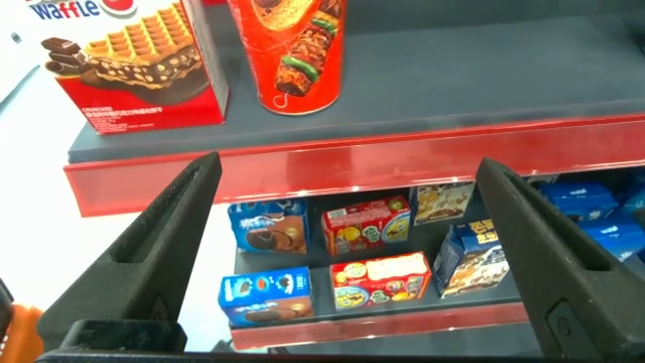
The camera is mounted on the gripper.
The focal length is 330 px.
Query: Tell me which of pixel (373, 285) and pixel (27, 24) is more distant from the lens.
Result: Pixel (373, 285) sits farther back.
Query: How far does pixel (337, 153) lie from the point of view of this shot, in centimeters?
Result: Depth: 22.8 cm.
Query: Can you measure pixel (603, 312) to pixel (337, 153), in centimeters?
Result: ~17.4 cm
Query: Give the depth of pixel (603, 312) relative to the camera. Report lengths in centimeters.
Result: Its depth is about 6.7 cm.
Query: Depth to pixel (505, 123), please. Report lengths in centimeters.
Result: It's 22.0 cm away.
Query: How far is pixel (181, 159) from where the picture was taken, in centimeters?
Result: I'd estimate 23.3 cm.
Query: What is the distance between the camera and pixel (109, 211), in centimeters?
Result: It's about 24.7 cm away.
